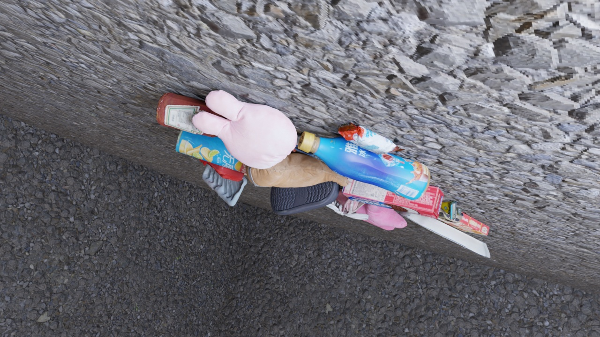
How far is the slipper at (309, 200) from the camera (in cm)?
109.8
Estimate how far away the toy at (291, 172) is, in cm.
92.0
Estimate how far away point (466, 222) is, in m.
1.109
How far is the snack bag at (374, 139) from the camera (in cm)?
62.9
